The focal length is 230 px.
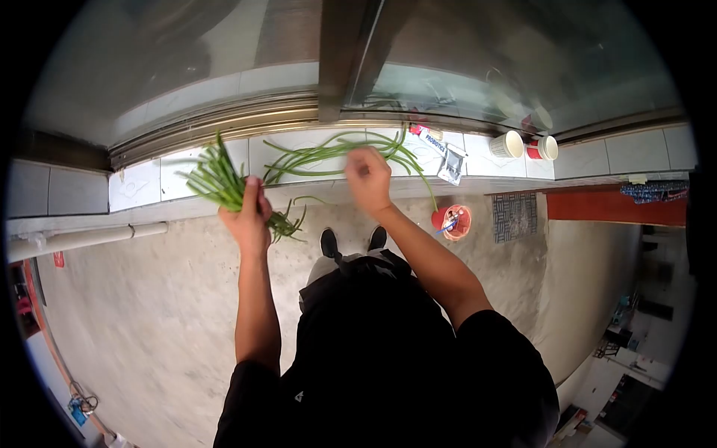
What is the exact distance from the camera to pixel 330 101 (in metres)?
0.35

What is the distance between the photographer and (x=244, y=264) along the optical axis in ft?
1.12

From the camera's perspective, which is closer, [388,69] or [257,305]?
[257,305]

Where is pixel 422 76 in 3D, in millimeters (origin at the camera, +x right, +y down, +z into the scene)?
(170, -378, 483)

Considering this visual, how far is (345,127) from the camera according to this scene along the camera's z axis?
1.526 ft

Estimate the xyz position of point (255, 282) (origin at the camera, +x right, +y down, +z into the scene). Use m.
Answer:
(-0.166, 0.096, 0.347)

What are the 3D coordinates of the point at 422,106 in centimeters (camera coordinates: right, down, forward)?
(15.8, -28.0, 47.8)

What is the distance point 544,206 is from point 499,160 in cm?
206.1

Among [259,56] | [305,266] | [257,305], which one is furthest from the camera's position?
[305,266]

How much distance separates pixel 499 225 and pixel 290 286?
177.6 centimetres

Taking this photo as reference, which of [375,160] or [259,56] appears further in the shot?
[259,56]

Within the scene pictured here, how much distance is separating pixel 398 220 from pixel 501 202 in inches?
70.30

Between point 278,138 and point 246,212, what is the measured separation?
20.5 cm

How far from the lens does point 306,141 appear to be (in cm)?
45.3

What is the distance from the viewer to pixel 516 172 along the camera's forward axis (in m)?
0.56

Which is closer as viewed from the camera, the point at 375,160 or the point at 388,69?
the point at 375,160

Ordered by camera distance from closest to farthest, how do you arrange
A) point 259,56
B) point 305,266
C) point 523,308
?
point 259,56
point 305,266
point 523,308

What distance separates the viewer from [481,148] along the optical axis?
1.709 ft

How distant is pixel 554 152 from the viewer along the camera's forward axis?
0.46 meters

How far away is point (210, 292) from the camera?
1.45m

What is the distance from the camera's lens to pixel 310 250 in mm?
1531

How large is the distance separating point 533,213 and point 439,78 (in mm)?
2057

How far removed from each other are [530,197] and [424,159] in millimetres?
2008
